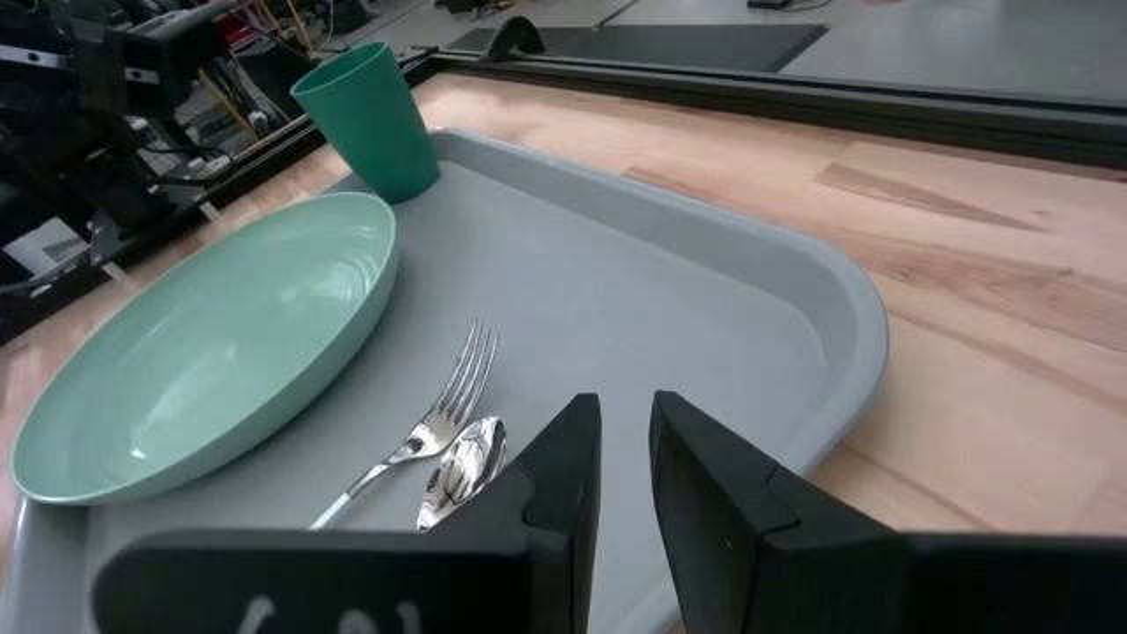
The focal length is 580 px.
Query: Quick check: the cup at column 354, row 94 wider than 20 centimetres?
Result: No
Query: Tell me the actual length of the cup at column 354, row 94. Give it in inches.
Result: 4.5
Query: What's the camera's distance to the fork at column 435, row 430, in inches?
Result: 10.4
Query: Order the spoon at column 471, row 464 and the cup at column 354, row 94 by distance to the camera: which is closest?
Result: spoon
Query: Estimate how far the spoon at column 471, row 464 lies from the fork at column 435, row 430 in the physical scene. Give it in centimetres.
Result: 3.8
